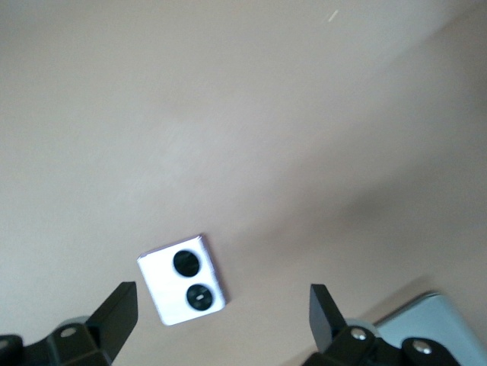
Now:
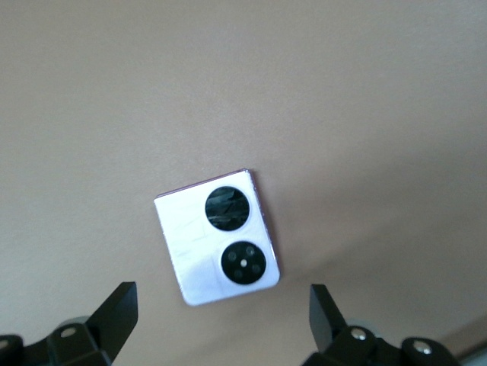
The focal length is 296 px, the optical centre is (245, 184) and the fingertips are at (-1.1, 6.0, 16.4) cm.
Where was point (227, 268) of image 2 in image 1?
[190, 301]
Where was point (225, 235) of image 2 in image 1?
[187, 280]
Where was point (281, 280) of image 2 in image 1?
[226, 304]
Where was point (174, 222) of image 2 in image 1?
[153, 272]
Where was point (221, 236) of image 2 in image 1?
[184, 281]
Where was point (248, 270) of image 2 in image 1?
[203, 302]
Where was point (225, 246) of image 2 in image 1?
[187, 287]
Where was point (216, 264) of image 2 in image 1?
[182, 298]
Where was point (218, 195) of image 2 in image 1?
[180, 255]
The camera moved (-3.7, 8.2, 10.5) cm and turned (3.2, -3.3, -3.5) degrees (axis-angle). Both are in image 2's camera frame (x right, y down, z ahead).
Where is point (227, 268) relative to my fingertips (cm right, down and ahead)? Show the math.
In image 1: (190, 301)
Lens distortion: small
Without the rotation = (190, 301) rotated by (-3.2, 3.3, 3.5) degrees = (199, 316)
Parallax in y = 316 − 268 = 48 px
Pixels from centre = 316 − 184 = 132 px
Depth = (focal length × move down − pixels from centre × move ahead) / parallax = (296 × 8.2 − 132 × 10.5) / 48 = (2427.2 − 1386) / 48 = 1041.2 / 48 = 21.7 cm
Right of the camera = (x − centre x) × depth / focal length = (227 − 245) × 21.7 / 296 = -1.3 cm
Down from the camera = (y − centre y) × depth / focal length = (268 − 184) × 21.7 / 296 = 6.2 cm
From the fingertips = (right, down, depth) − fingertips = (-1.3, 6.2, 21.7) − (-1.1, 6.0, 16.4) = (-0.2, 0.2, 5.3) cm
Between the fingers? no
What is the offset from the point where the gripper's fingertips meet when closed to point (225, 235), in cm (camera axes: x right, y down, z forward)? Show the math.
In image 1: (187, 280)
Lens distortion: small
Without the rotation = (187, 280) rotated by (-3.2, 3.3, 3.5) degrees = (197, 294)
Parallax in y = 294 − 235 = 59 px
Pixels from centre = 294 − 184 = 110 px
Depth = (focal length × move down − pixels from centre × move ahead) / parallax = (296 × 8.2 − 110 × 10.5) / 59 = (2427.2 − 1155) / 59 = 1272.2 / 59 = 21.6 cm
Right of the camera = (x − centre x) × depth / focal length = (225 − 245) × 21.6 / 296 = -1.5 cm
Down from the camera = (y − centre y) × depth / focal length = (235 − 184) × 21.6 / 296 = 3.7 cm
From the fingertips = (right, down, depth) − fingertips = (-1.5, 3.7, 21.6) − (-1.1, 6.0, 16.4) = (-0.4, -2.3, 5.2) cm
Between the fingers? no
